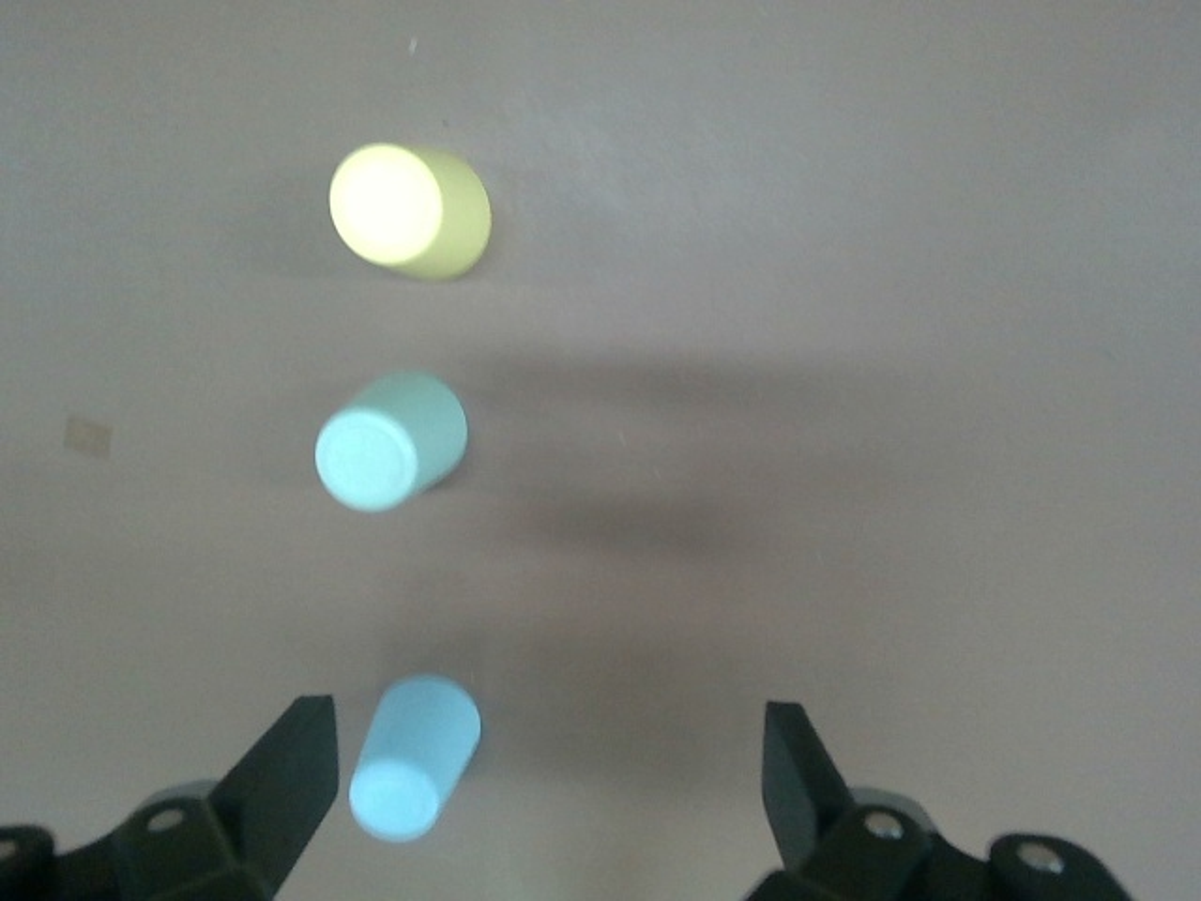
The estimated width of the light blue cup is 6.8 cm.
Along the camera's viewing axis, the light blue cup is 45.5 cm out.
